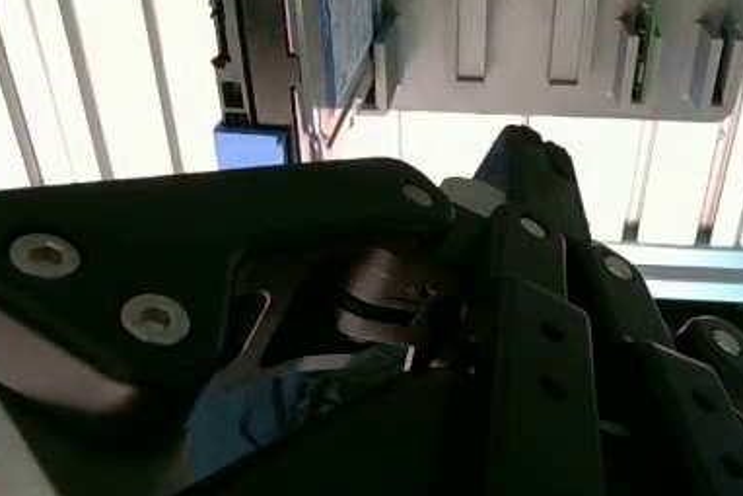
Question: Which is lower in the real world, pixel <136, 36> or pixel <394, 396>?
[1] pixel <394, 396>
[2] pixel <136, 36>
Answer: [2]

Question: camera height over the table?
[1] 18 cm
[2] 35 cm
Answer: [2]

